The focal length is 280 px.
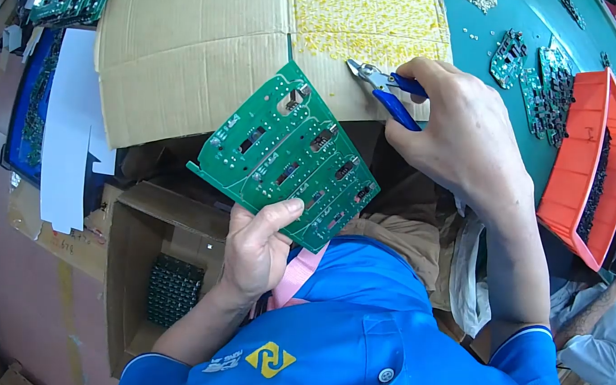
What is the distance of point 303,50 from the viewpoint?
0.773 ft

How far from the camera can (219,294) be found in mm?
245

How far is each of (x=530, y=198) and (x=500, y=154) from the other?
0.050m

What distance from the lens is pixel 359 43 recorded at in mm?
238

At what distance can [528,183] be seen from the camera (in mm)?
158

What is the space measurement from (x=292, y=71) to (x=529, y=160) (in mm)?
334

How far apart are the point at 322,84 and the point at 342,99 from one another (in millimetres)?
23

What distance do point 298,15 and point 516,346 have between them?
39.3 centimetres

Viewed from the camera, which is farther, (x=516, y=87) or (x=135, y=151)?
(x=135, y=151)

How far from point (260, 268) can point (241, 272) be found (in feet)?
0.055

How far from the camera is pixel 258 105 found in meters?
0.191

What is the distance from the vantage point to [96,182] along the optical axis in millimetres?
552

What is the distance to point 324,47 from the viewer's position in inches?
9.32

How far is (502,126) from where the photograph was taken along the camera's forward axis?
15.3 cm

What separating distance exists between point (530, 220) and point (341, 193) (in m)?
0.185

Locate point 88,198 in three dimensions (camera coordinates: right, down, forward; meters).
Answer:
(-0.540, 0.003, 0.522)

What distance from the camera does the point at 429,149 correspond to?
17.8cm

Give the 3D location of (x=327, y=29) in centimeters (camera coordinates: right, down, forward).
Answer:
(1.9, -15.8, 23.3)

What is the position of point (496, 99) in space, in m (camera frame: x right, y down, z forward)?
(0.134, -0.070, 0.157)
